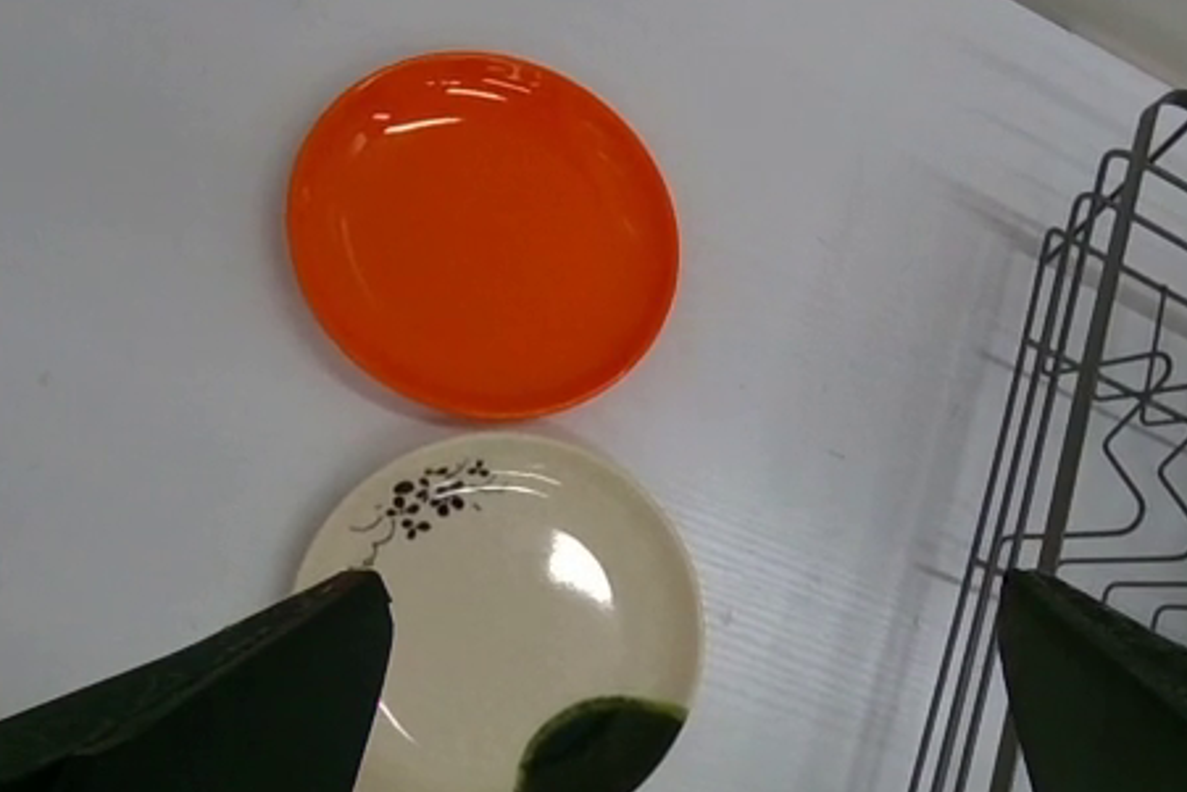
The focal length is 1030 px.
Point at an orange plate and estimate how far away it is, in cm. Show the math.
Pixel: (482, 227)
Endpoints: (342, 94), (623, 375)
Span in pixels = √((623 - 342)² + (375 - 94)²) = 397 px
Actual span ≈ 15.2 cm
Depth = focal length × actual span / span in pixels = 1030 × 15.2 / 397 = 39.4 cm
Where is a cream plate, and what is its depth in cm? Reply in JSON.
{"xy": [540, 577], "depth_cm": 39.8}
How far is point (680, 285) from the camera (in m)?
0.442
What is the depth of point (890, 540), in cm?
45.7
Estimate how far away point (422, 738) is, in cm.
37.4
